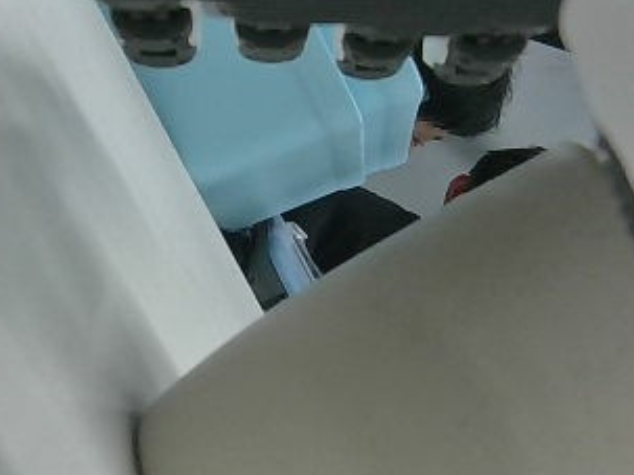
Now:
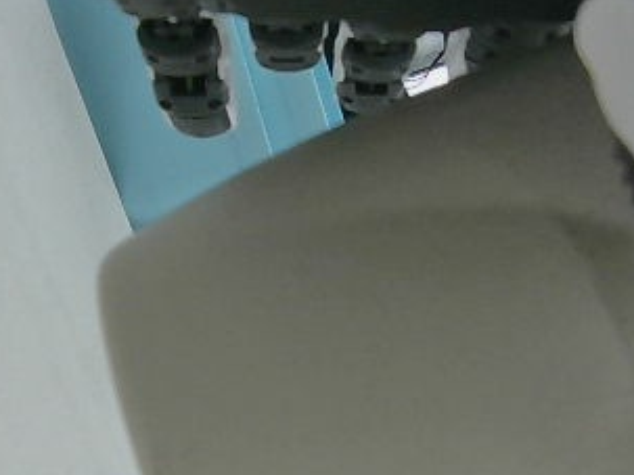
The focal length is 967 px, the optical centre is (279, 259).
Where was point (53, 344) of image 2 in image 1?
[215, 345]
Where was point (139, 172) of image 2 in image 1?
[200, 132]
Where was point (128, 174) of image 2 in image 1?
[188, 136]
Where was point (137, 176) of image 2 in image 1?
[198, 137]
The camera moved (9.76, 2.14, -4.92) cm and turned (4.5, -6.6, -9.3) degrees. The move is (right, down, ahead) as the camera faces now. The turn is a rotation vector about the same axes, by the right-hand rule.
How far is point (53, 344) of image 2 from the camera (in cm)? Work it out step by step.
Match in image 1: (215, 345)
Lens distortion: small
With the camera's turn undone = (215, 345) rotated by (-4.5, 6.6, 9.3) degrees = (307, 419)
Parallax in x = 307 - 53 = 254 px
Pixels from centre = 307 - 279 = 28 px
Depth = (focal length · move right - pixels from centre · move ahead) / parallax = (967 · 9.76 - 28 · (-4.92)) / 254 = (9437.92 - (-137.76)) / 254 = 9575.68 / 254 = 37.7 cm
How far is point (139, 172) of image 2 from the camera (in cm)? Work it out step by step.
Match in image 1: (200, 132)
Lens distortion: small
With the camera's turn undone = (200, 132) rotated by (-4.5, 6.6, 9.3) degrees = (327, 207)
Parallax in x = 327 - 139 = 188 px
Pixels from centre = 327 - 279 = 48 px
Depth = (focal length · move right - pixels from centre · move ahead) / parallax = (967 · 9.76 - 48 · (-4.92)) / 188 = (9437.92 - (-236.16)) / 188 = 9674.08 / 188 = 51.5 cm
